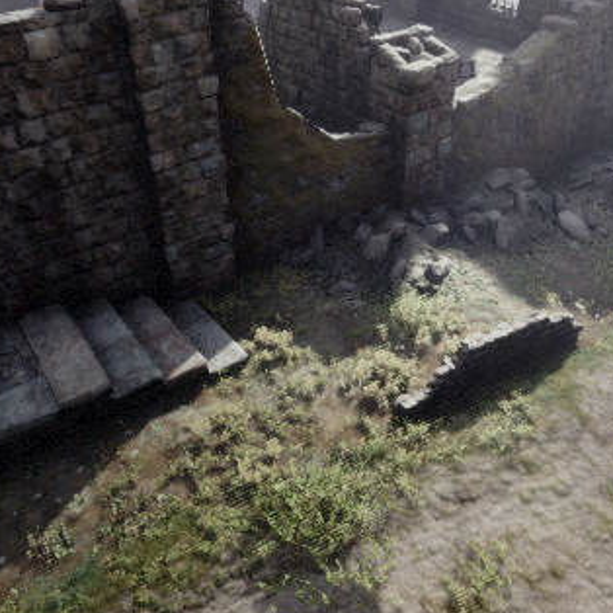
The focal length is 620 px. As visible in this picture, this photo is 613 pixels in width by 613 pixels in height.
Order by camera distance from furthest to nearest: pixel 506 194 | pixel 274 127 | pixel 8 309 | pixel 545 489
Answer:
pixel 506 194 → pixel 274 127 → pixel 8 309 → pixel 545 489

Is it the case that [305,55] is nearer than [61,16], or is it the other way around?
[61,16]

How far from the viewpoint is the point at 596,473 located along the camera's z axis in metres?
9.05

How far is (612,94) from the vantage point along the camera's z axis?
57.0 ft

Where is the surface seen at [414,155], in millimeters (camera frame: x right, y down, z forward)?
(2413, -3390, 13435)

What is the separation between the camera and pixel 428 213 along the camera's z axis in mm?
14516

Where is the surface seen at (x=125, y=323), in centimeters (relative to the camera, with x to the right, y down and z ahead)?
(-317, 22, 1130)

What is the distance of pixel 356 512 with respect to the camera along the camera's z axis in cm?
830

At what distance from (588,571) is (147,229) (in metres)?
8.35

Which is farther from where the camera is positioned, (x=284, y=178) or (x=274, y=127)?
(x=284, y=178)

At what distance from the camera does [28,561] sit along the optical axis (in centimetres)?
835

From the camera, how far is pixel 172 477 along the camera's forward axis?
923 centimetres

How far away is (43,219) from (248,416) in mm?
4532

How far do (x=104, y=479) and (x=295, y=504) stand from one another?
2.80 meters

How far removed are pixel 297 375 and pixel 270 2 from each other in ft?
35.1

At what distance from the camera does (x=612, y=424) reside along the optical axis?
383 inches

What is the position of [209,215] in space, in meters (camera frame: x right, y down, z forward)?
(-1.76, -1.71, 11.38)

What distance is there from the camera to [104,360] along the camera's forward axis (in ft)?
33.6

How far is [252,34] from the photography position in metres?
10.2

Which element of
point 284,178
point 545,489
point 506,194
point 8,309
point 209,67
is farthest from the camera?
point 506,194

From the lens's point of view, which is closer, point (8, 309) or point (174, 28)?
point (174, 28)

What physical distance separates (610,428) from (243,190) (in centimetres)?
739

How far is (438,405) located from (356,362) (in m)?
1.59
